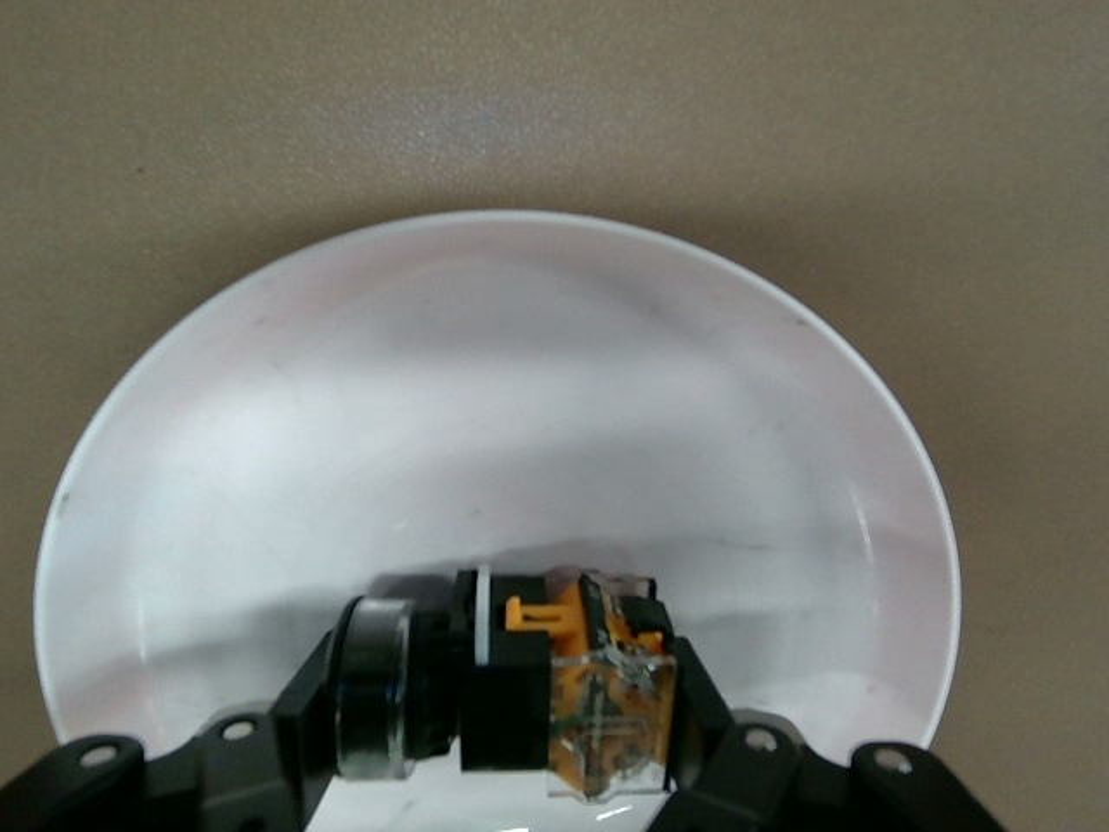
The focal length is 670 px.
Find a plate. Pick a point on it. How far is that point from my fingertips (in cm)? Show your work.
Where the fingertips would meet: pixel (514, 663), depth ≈ 16.4 cm
Plate: pixel (522, 390), depth ≈ 13.5 cm
Forward = object depth − fingertip depth = 13.5 − 16.4 = -2.9 cm
Right of the fingertips ≈ 0.4 cm
Down from the fingertips ≈ -6.5 cm
Distance = √(forward² + right² + down²) = √((-2.9)² + 0.4² + (-6.5)²) = 7.1 cm
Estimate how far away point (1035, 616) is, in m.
0.161
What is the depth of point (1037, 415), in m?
0.146
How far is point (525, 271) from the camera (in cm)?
12.4
